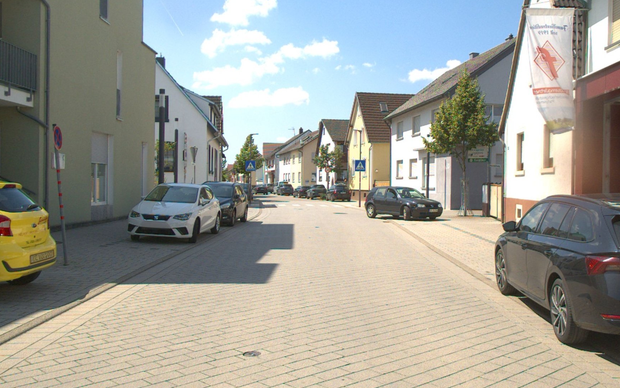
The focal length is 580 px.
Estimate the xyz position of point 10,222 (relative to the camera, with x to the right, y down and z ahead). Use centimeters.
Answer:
(-384, 35, 753)

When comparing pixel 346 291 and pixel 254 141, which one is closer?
pixel 346 291

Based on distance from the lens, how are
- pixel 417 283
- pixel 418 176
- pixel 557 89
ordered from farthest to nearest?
1. pixel 418 176
2. pixel 557 89
3. pixel 417 283

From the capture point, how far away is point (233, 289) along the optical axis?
8455 mm

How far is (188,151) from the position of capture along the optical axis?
37.0 m

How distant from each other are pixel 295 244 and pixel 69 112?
25.9ft

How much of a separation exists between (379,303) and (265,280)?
2.37 m

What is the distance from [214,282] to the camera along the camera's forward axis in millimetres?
8998

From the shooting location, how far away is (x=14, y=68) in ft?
47.2

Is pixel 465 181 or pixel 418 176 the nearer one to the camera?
pixel 465 181

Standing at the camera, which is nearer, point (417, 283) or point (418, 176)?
point (417, 283)

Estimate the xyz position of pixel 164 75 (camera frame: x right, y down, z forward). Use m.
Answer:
(-9.24, -7.22, 37.02)

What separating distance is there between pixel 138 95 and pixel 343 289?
16783 millimetres

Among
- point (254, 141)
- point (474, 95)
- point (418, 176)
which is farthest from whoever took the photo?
point (254, 141)

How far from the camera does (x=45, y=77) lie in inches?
616

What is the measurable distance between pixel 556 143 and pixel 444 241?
4.28 m

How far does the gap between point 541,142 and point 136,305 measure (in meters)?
14.5

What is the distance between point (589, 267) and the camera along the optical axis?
5445 mm

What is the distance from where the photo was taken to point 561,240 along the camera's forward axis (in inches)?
247

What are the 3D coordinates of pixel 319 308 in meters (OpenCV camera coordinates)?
(0.11, 1.34, 7.10)

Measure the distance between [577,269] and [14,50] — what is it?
45.3 feet

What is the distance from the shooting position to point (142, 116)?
916 inches

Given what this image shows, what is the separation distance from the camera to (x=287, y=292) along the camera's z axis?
321 inches
